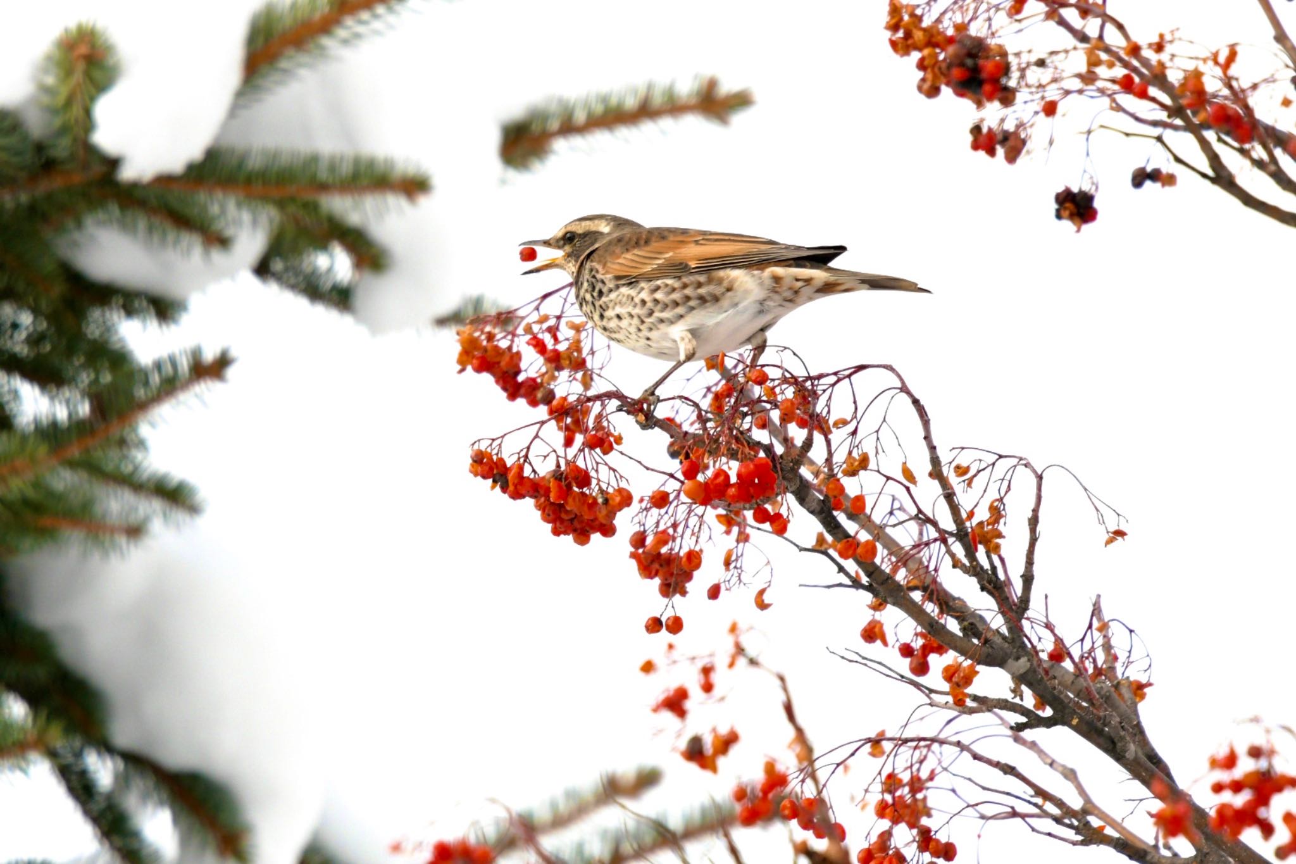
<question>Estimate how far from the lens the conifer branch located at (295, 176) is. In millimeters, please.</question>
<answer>1083 millimeters.</answer>
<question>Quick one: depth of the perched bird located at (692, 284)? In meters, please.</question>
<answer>I'd estimate 1.159 meters.</answer>
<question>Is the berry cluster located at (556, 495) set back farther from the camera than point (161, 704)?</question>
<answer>No</answer>
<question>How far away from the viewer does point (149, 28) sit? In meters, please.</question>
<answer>Roughly 1.077 meters from the viewpoint.</answer>
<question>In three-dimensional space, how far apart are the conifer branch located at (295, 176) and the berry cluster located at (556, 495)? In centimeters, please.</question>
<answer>About 29.7 centimeters, straight-line.</answer>
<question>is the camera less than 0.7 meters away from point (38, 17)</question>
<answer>No</answer>
